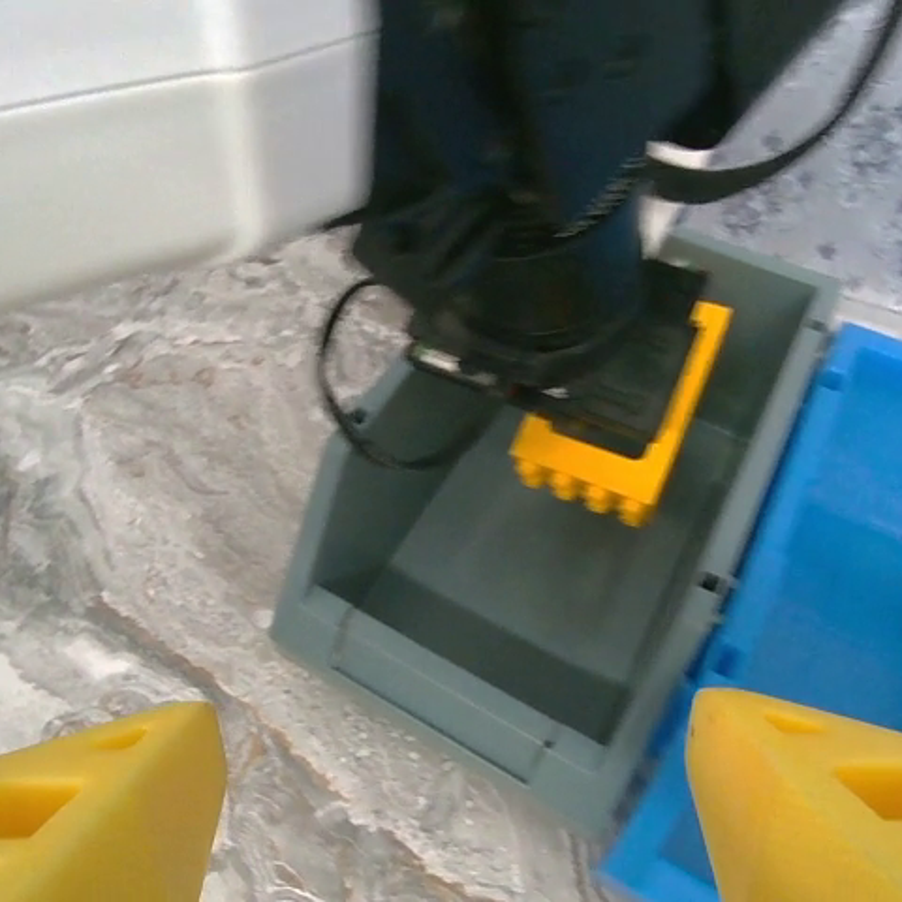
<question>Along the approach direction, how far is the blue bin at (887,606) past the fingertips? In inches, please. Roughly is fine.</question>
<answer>9 inches</answer>
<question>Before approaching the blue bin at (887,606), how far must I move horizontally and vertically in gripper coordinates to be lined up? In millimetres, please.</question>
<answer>215 millimetres to the right, then 147 millimetres down</answer>
